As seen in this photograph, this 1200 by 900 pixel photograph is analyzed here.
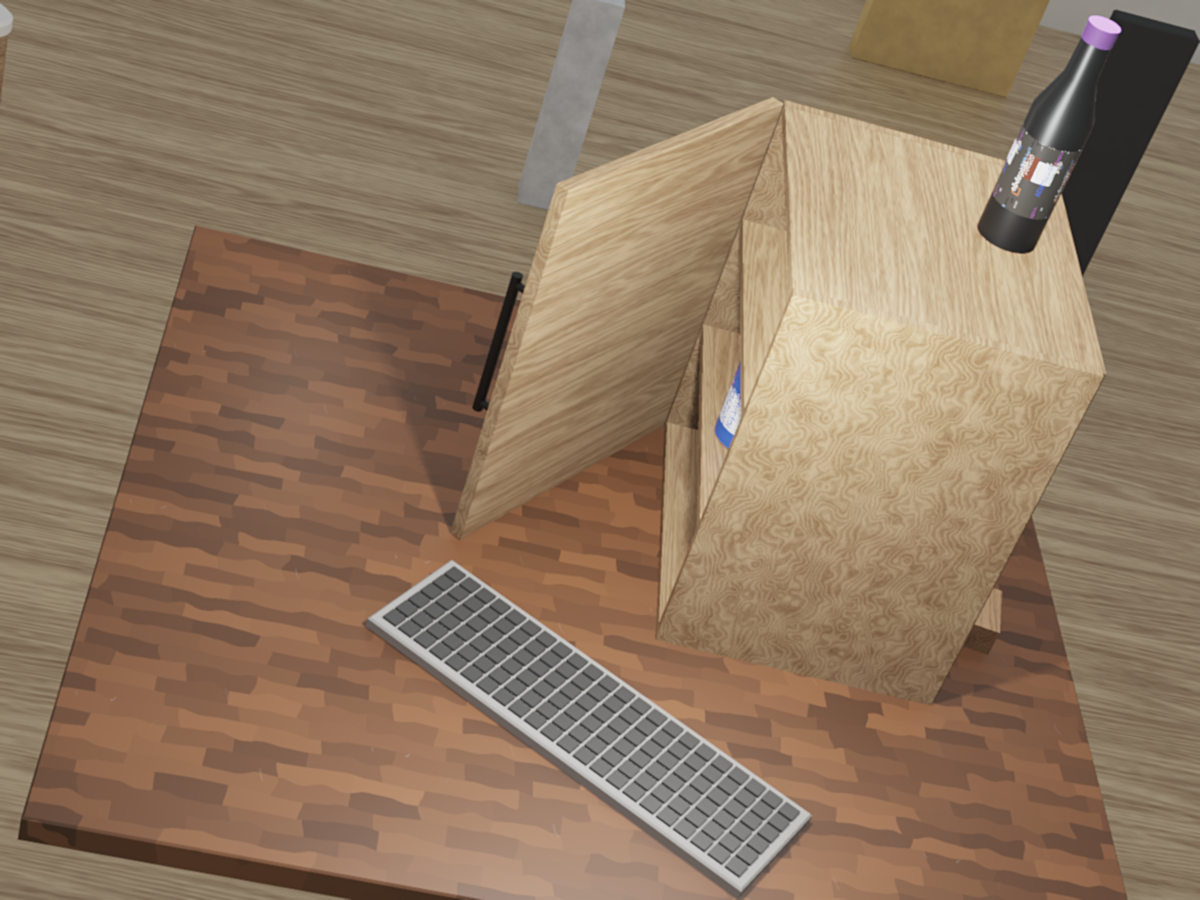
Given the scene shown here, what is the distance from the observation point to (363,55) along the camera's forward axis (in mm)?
4642

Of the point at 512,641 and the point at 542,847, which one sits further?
the point at 512,641

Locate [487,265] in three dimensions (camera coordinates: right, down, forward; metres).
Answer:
(-0.222, -0.365, 4.123)

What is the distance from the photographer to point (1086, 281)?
4743 millimetres

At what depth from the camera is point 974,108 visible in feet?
17.352

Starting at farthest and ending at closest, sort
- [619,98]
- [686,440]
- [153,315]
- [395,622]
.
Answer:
[619,98], [153,315], [686,440], [395,622]

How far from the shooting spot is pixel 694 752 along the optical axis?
1.941 metres

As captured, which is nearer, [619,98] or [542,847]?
[542,847]

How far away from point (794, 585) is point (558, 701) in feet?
0.856

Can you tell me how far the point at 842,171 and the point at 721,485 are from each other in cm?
33.4

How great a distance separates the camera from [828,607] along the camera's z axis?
6.673ft

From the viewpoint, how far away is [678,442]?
231.7 cm

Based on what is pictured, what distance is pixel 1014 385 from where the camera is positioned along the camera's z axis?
186.4 cm

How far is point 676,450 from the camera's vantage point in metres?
2.304

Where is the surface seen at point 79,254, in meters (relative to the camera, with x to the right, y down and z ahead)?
(-0.944, -0.355, 3.787)

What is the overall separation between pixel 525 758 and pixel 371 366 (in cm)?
57.1

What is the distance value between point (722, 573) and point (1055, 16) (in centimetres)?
417.9
